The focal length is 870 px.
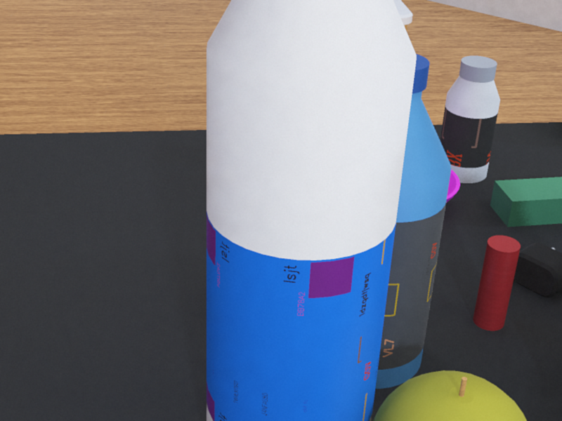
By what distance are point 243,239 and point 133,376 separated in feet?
0.644

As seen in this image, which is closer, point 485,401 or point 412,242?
point 485,401

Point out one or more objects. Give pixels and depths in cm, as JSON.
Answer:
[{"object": "cylinder", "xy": [496, 282], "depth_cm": 56.6}]

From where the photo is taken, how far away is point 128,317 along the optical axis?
58.1 centimetres

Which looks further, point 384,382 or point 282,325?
point 384,382

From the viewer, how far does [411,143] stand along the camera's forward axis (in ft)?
1.517

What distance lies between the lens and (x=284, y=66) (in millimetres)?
329

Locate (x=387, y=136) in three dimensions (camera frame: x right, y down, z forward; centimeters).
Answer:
(4.3, -3.0, 35.3)

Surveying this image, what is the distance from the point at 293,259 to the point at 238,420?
102 mm

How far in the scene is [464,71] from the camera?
2.413ft

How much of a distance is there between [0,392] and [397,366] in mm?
237

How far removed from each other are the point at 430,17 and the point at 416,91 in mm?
3449

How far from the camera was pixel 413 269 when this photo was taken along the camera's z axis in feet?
1.610

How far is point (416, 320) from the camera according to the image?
0.515m

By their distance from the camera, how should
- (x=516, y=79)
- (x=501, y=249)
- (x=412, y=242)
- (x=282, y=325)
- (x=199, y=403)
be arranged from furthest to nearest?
(x=516, y=79)
(x=501, y=249)
(x=199, y=403)
(x=412, y=242)
(x=282, y=325)

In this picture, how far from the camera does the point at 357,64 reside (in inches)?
13.04

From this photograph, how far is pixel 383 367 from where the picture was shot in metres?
0.522

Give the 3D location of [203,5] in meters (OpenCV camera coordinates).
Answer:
(-0.337, -0.889, 3.781)
